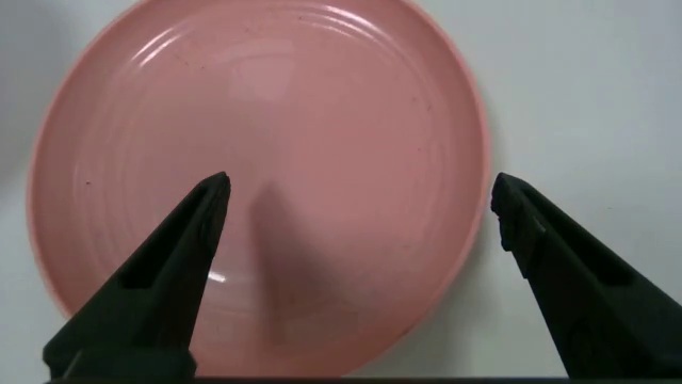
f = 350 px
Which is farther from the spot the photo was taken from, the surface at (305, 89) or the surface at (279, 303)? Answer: The surface at (305, 89)
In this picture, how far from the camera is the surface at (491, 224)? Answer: 13.5 centimetres
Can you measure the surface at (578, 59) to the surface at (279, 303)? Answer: 16.6 centimetres
